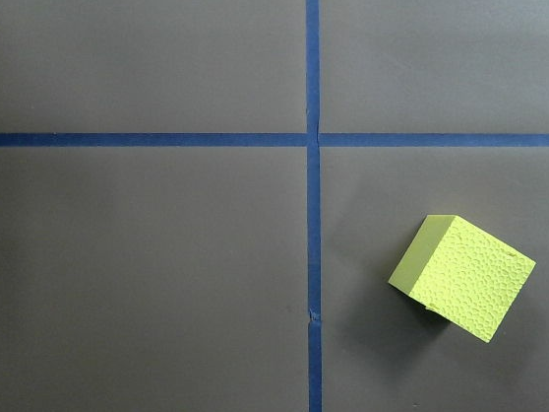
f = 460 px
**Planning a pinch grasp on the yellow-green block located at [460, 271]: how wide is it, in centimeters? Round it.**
8 cm.

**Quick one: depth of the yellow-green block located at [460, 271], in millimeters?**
290 mm.

